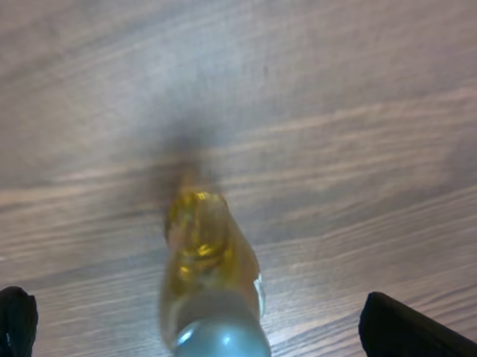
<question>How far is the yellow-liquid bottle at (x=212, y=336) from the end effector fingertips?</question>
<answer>about 1.2 centimetres</answer>
